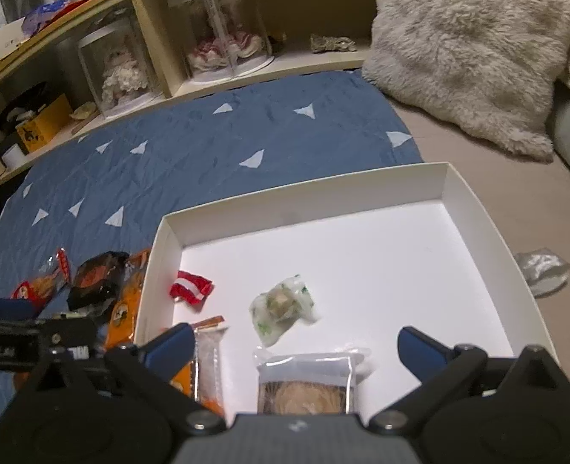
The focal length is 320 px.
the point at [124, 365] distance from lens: 7.3 cm.
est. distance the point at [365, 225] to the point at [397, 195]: 5.0 cm.
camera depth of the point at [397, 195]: 33.0 cm.
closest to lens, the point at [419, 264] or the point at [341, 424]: The point at [341, 424].
